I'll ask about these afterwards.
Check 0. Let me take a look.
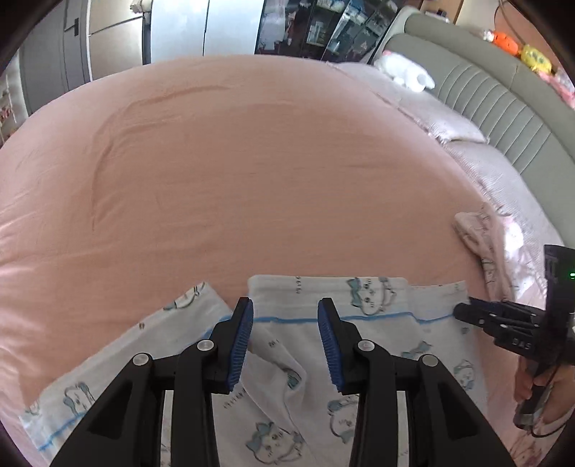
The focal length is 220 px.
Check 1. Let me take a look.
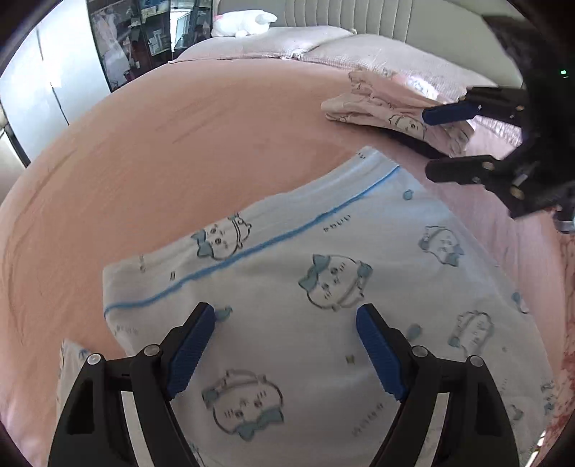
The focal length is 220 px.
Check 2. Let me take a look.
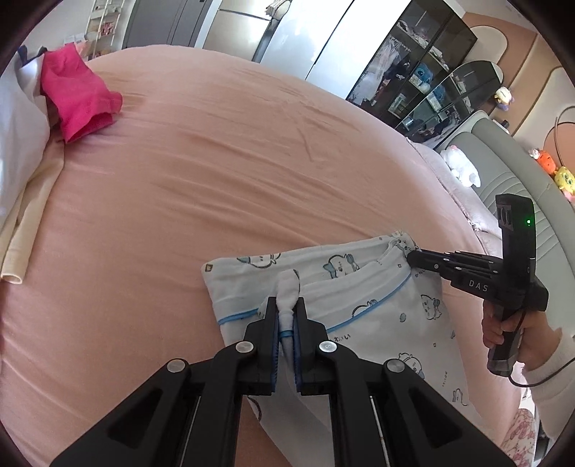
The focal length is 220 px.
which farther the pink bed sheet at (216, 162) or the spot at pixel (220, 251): The pink bed sheet at (216, 162).
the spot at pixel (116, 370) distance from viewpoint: 3.0 inches.
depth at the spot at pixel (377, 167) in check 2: 16.4 inches.
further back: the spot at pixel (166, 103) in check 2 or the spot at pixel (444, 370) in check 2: The spot at pixel (166, 103) in check 2.
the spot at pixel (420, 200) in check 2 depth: 17.1 inches.
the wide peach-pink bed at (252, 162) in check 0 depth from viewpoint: 9.4 inches.
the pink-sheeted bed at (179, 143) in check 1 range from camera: 8.6 inches.
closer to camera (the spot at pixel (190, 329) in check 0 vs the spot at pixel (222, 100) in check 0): The spot at pixel (190, 329) in check 0.
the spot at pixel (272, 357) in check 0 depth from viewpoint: 5.1 inches.
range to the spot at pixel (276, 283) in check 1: 5.0 inches.
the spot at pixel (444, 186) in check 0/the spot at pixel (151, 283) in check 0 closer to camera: The spot at pixel (151, 283) in check 0.
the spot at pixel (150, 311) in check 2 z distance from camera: 4.1 inches.
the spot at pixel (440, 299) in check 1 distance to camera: 4.5 inches.
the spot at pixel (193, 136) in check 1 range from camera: 8.8 inches.
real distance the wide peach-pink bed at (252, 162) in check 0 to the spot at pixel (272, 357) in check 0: 8.0 inches.
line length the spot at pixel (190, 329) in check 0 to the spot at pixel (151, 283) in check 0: 1.9 inches.
